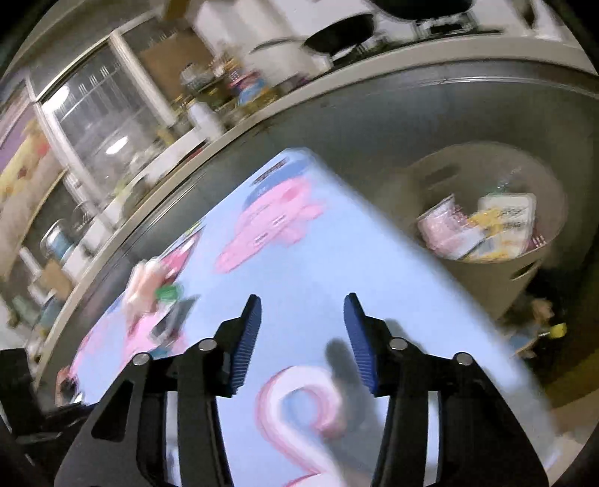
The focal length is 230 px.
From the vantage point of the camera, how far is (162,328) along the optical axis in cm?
22.9

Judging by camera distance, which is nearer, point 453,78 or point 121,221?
point 453,78

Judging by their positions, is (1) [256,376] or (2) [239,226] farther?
(2) [239,226]

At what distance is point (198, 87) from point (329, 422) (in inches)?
56.82

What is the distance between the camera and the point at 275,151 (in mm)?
945

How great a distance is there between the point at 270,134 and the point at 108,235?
1055 mm

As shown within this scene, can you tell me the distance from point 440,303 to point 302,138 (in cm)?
78.6

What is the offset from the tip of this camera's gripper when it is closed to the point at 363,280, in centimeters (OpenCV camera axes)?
(4.4, -1.1, 3.3)

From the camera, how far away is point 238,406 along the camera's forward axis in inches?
5.54

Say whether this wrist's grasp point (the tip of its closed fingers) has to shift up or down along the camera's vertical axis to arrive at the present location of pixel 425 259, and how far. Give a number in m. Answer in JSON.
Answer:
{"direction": "up", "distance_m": 0.027}

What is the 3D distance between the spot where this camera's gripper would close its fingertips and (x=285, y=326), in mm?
54

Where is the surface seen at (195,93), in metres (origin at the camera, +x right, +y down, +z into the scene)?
(-0.591, -0.848, 0.992)

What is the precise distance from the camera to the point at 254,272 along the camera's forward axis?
0.24 m

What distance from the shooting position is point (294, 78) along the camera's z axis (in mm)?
961

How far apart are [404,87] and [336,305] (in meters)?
0.47

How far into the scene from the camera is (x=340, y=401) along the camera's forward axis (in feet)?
0.38

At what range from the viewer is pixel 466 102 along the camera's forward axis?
281 mm

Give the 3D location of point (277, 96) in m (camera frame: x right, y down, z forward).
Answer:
(-0.123, -0.790, 1.039)

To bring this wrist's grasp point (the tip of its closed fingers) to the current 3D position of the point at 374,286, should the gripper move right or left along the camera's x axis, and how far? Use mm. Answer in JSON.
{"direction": "right", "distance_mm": 50}

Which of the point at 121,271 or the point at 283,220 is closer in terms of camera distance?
the point at 283,220

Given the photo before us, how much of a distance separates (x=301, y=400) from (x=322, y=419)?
0.066 ft

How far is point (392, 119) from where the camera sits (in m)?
0.45

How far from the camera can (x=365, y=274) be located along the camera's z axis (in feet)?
0.54

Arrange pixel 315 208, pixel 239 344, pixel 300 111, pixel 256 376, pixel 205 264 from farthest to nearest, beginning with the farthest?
pixel 300 111 → pixel 205 264 → pixel 315 208 → pixel 256 376 → pixel 239 344

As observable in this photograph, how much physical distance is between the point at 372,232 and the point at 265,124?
0.88m

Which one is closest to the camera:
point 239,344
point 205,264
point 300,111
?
point 239,344

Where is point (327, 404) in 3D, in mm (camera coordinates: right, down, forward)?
(16, 98, 116)
